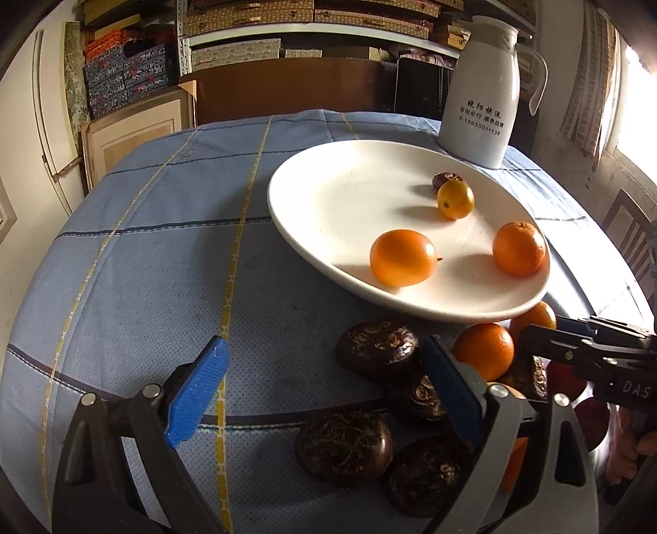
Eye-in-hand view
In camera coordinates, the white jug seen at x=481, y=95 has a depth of 28.3 cm.
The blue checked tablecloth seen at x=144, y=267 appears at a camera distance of 17.4 cm.
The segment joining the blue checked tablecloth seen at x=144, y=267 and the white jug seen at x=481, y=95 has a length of 51.4 cm.
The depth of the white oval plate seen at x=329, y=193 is 23.5 cm.
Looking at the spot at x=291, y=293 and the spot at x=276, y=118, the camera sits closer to the spot at x=291, y=293.
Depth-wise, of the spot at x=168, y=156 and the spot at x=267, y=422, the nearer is the spot at x=267, y=422.
